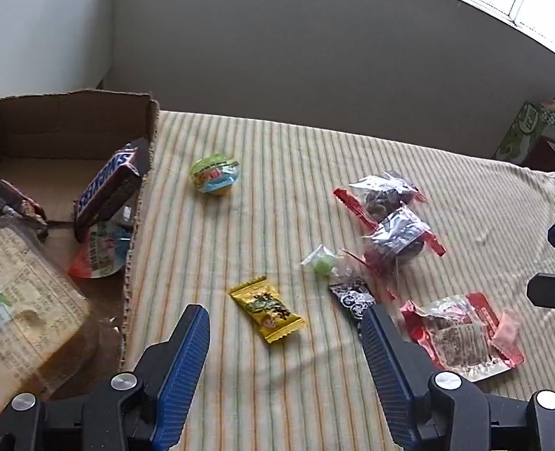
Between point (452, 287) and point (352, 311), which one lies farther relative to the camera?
point (452, 287)

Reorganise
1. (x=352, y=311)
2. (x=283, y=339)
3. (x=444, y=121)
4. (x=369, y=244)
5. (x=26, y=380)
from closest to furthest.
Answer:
1. (x=26, y=380)
2. (x=283, y=339)
3. (x=352, y=311)
4. (x=369, y=244)
5. (x=444, y=121)

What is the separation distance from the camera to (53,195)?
0.796 feet

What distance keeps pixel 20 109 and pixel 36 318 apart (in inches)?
7.79

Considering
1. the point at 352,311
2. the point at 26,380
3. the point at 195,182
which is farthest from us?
the point at 195,182

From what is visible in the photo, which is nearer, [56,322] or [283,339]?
[56,322]

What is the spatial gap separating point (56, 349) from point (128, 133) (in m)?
0.19

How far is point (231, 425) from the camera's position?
167 millimetres

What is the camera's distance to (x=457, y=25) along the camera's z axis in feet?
2.19

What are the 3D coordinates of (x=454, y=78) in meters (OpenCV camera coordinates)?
(0.448, -0.373, 0.776)

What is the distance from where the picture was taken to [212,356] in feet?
0.63

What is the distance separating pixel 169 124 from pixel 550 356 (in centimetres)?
42.1

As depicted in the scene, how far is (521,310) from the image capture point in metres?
0.26

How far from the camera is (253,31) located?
670 mm

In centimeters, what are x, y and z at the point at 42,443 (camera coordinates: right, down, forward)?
(-5.1, 4.7, 5.4)

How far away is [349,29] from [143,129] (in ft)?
1.96

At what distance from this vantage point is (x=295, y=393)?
0.612 feet

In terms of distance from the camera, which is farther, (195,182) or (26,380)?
(195,182)

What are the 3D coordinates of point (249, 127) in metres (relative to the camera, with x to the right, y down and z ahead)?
(-0.029, -0.101, 0.361)

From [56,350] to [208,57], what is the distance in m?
0.71

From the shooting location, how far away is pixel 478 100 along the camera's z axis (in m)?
0.83

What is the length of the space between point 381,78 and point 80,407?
85.7 centimetres

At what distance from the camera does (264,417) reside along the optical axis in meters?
0.17
